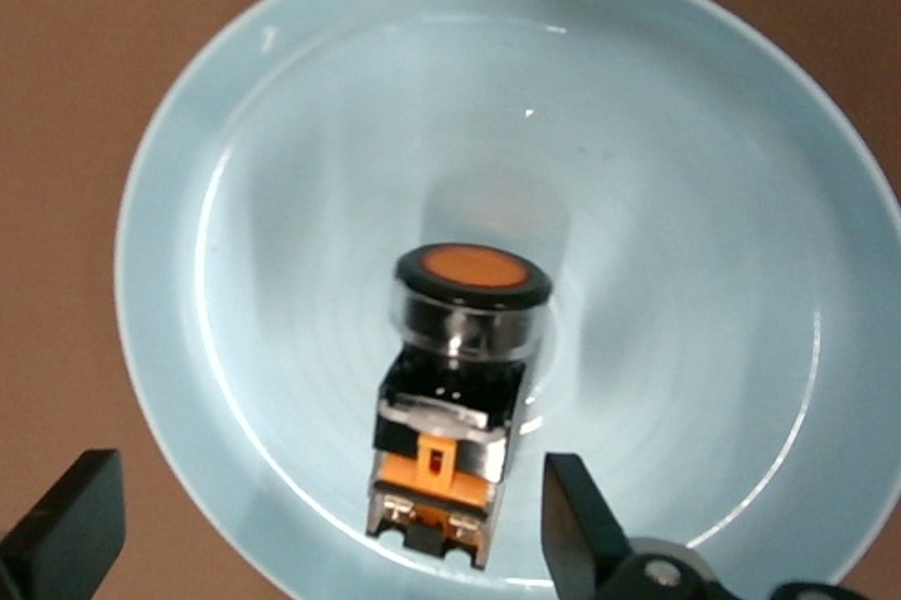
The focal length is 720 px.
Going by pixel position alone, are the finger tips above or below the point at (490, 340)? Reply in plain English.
The finger tips appear below the point at (490, 340) in the shot.
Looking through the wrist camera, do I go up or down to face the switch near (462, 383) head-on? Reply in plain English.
In this camera frame, the fingers aim at the switch near (462, 383) once they move up.
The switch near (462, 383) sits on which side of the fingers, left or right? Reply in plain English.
The lateral correction needed for the switch near (462, 383) is to the right.
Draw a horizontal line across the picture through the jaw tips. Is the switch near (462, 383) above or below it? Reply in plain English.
In the picture, the switch near (462, 383) is above the jaw tips.
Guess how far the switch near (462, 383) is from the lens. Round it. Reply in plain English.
In camera coordinates, the switch near (462, 383) has a depth of 15 cm.
